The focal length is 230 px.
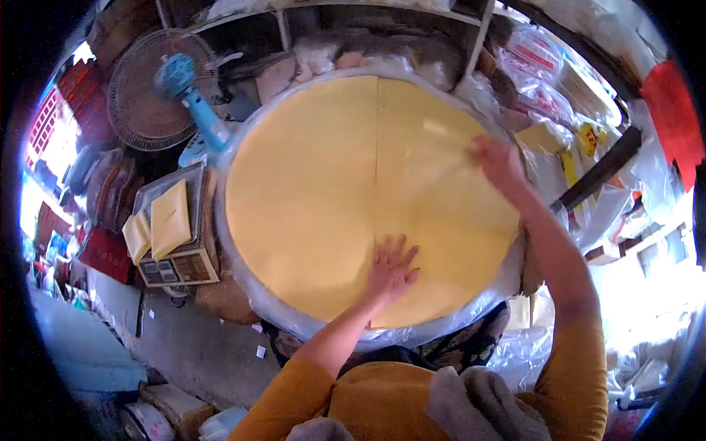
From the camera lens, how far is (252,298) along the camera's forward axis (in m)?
0.451

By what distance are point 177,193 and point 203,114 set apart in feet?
0.861

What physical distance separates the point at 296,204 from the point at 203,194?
268 mm

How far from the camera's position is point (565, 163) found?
20.10 inches

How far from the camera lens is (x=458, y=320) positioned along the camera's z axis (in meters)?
0.476

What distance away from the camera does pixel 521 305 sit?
0.616 m

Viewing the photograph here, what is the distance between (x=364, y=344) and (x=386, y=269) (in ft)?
0.600

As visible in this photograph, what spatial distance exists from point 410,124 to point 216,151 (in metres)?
0.617

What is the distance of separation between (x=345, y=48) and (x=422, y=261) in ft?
2.835

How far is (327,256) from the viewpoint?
1.951 ft

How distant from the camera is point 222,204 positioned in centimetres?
52.3

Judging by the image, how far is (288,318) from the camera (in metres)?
0.447

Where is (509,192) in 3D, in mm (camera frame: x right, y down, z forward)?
(218, -36, 296)

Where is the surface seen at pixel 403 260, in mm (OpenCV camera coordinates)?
(84, 102, 508)

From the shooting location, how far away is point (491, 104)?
66.9cm

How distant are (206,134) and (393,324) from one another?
2.504 ft

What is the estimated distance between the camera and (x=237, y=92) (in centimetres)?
61.7

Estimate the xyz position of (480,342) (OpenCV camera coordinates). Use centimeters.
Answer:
(29.6, 32.7, 46.6)
